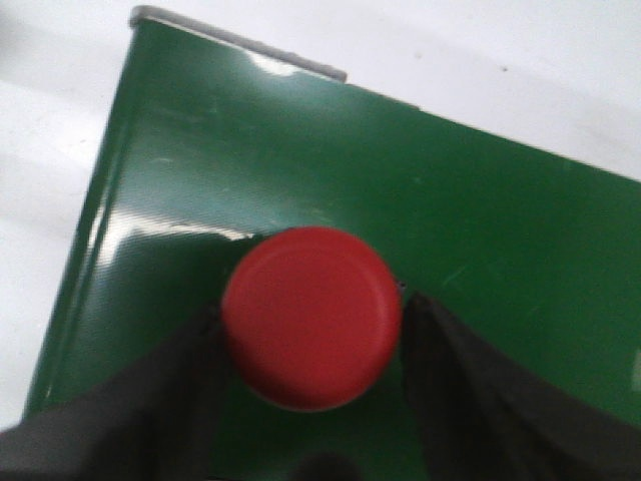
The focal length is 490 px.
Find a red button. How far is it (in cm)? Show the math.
Position in the image: (312, 300)
Opposite edges: (294, 228), (331, 407)
Size in pixels = √((331 − 294)² + (407 − 228)²) = 183 px
Actual size ≈ 4.1 cm
Distance = focal length × actual size / size in pixels = 490 × 4.1 / 183 = 11.0 cm
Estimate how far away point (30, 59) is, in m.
0.228
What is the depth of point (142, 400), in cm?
7.5
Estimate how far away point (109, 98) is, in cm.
23.6
